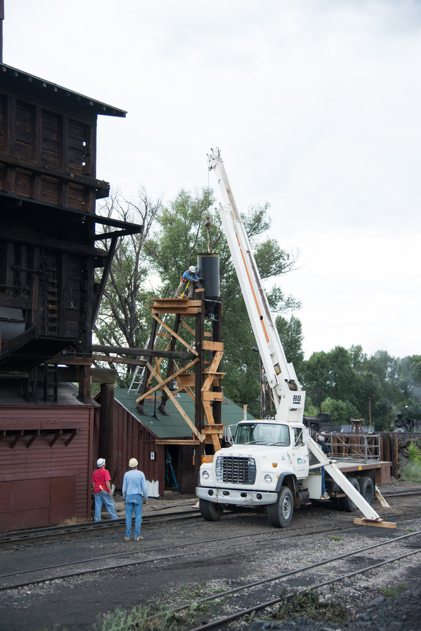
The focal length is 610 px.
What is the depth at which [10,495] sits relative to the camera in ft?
48.5

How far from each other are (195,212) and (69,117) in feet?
73.4

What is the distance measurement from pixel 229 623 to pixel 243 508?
775 centimetres

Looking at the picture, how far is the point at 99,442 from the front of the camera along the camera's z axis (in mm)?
19688

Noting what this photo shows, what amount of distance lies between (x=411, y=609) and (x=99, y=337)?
3507 cm

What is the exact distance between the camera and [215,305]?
23.0 m

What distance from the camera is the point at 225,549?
12.4 m

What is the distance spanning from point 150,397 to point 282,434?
32.4 feet

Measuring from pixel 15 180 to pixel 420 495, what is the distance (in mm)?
19140

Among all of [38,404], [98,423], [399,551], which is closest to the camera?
[399,551]

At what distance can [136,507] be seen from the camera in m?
13.2

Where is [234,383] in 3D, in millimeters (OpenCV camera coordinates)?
(1506, 4316, 38562)

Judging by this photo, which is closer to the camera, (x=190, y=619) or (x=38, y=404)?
(x=190, y=619)

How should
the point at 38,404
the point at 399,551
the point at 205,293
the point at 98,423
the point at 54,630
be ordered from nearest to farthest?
the point at 54,630, the point at 399,551, the point at 38,404, the point at 98,423, the point at 205,293

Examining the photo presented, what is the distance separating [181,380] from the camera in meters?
23.0

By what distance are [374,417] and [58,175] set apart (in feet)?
216

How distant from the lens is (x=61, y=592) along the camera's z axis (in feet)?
29.9

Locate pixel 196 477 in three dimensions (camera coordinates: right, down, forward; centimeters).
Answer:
(-51, 578, 2164)

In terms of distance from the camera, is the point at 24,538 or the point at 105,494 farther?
the point at 105,494

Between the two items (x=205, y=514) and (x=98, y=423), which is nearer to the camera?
(x=205, y=514)

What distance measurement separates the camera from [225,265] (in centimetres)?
3916

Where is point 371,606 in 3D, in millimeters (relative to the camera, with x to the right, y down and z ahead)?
(2209, 3990, 8305)

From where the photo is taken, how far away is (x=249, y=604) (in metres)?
8.58
